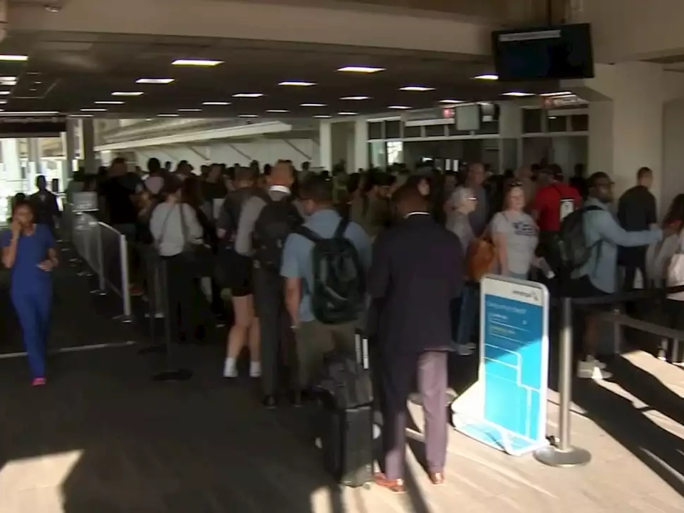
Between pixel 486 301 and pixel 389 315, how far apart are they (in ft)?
3.88

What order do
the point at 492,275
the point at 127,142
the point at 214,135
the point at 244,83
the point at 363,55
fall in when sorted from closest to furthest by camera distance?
the point at 492,275, the point at 363,55, the point at 244,83, the point at 214,135, the point at 127,142

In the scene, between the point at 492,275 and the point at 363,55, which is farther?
the point at 363,55

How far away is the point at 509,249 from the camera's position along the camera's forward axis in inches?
258

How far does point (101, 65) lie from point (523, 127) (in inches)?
453

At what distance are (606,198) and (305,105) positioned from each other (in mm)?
13132

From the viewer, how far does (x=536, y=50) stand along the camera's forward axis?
8812mm

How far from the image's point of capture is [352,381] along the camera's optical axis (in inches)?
183

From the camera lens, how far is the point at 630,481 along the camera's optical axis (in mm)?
4595

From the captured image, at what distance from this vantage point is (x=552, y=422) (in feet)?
18.4

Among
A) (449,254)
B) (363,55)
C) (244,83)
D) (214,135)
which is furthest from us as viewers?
(214,135)

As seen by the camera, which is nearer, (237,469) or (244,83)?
(237,469)

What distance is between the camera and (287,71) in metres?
11.0

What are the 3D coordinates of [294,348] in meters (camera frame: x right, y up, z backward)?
(-0.37, -0.71, -6.51)

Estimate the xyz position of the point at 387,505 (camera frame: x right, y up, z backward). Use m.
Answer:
(0.24, -1.32, -4.41)

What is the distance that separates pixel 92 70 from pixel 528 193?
573 centimetres

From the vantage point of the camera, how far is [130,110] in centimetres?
2122

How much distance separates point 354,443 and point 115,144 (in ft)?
145

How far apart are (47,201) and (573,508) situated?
13.1 m

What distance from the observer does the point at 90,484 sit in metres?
4.84

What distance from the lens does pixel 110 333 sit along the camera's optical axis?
906cm

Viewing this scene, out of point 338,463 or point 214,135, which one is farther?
point 214,135

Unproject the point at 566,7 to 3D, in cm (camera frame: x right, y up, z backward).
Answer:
(252, 279, -923)
